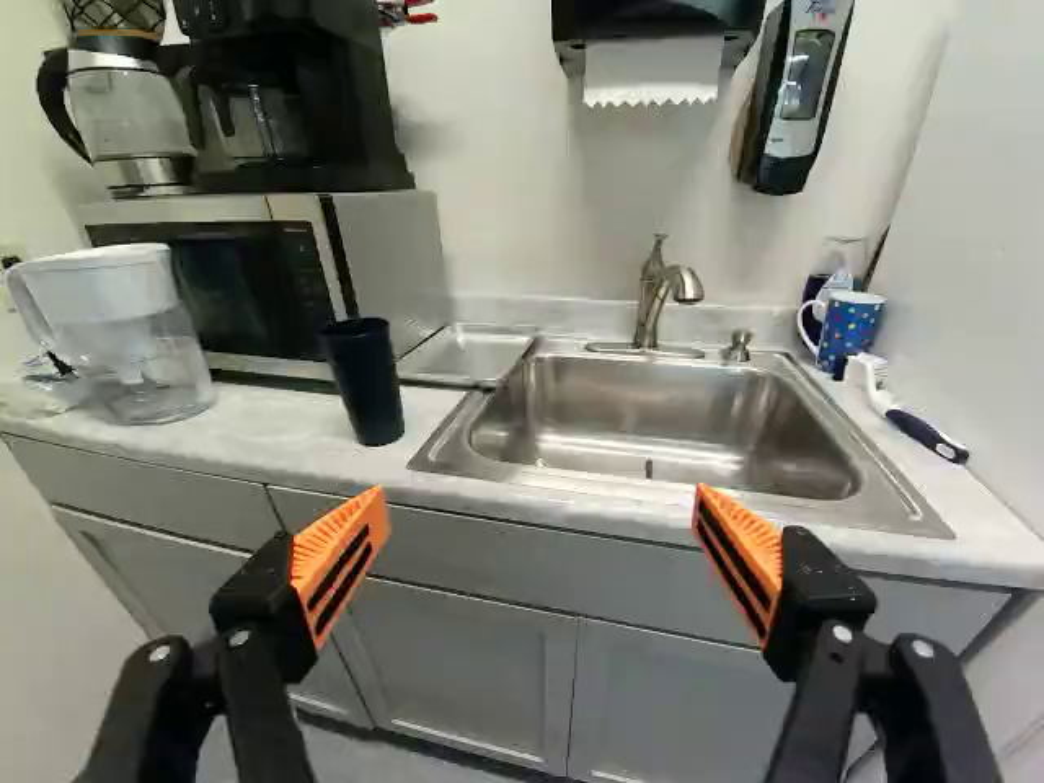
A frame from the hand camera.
Q: Tell me the width of the dark cup at (361, 380) in the real world. Round it.
A: In reality, the dark cup at (361, 380) is 8 centimeters wide.
Q: Let me know the depth of the metal tray at (465, 354). Round it.
A: The z-distance from the camera to the metal tray at (465, 354) is 87 centimeters.
Q: the depth at the soap dispenser at (795, 88)? Round it.
A: Measured from the camera, the soap dispenser at (795, 88) is 62 centimeters away.
